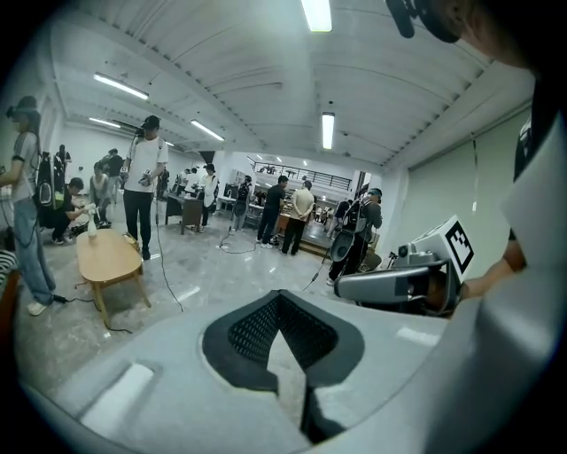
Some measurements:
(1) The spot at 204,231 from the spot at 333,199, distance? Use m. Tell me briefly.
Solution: Looks like 4.73 meters.
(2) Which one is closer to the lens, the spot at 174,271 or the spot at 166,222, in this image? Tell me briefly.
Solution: Pretty sure it's the spot at 174,271.
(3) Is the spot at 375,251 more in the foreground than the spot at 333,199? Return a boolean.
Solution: True
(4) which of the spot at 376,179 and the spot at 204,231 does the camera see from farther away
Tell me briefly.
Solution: The spot at 376,179, it's more distant.
